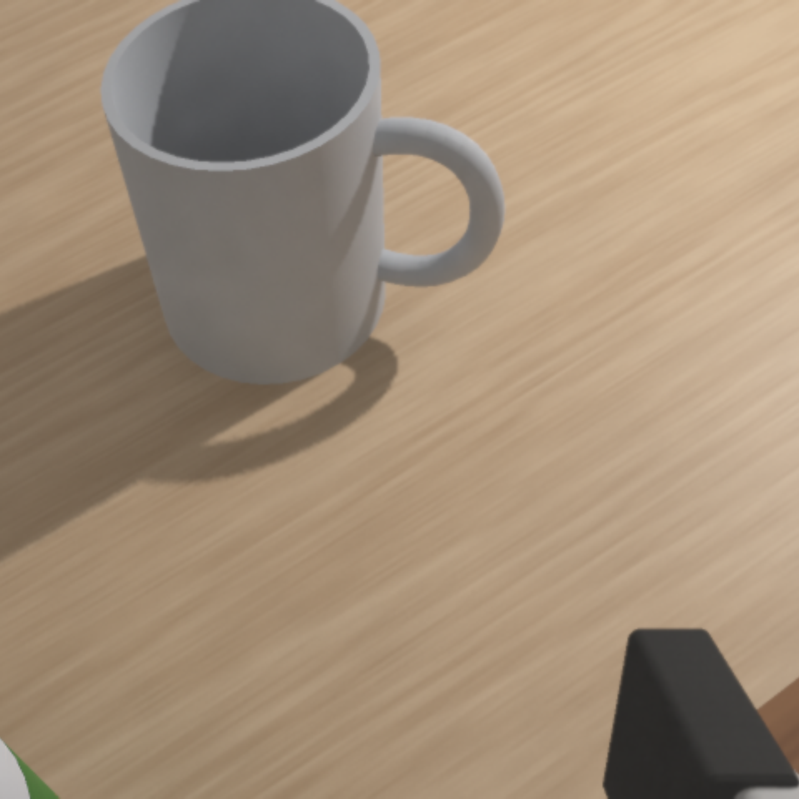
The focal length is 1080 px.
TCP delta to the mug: Right: 1cm; up: 1cm; forward: 18cm
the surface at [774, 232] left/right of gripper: Right
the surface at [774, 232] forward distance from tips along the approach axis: 25cm
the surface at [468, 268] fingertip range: 22cm
